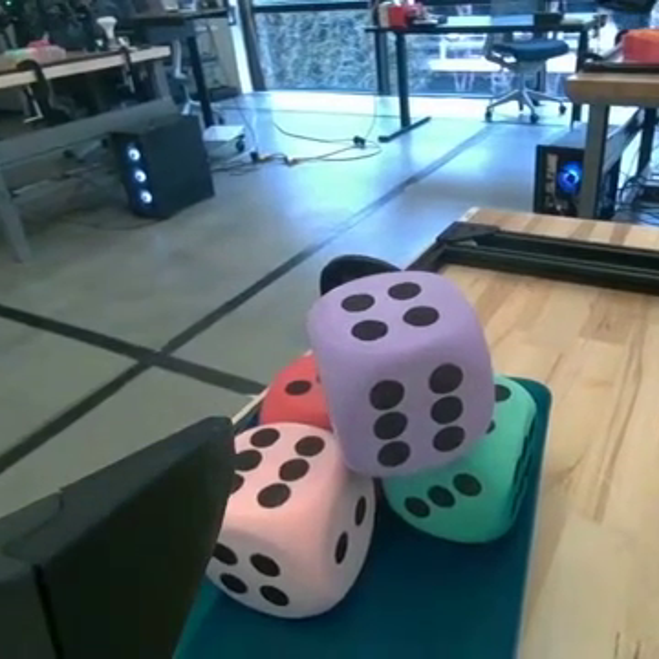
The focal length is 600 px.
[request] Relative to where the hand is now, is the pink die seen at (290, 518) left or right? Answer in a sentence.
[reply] Relative to the end effector, the pink die seen at (290, 518) falls on the left.
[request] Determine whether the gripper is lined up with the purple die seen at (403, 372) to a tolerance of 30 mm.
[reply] no
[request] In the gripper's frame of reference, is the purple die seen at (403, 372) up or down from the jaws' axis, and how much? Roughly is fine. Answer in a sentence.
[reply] The gripper's vertical error to the purple die seen at (403, 372), expressed in its own frame, is 5 cm down.
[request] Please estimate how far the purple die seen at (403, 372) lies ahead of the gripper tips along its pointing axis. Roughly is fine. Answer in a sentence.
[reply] For the fingertips to be even with the purple die seen at (403, 372), the arm must advance 15 cm.
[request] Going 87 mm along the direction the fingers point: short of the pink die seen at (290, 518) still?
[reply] yes
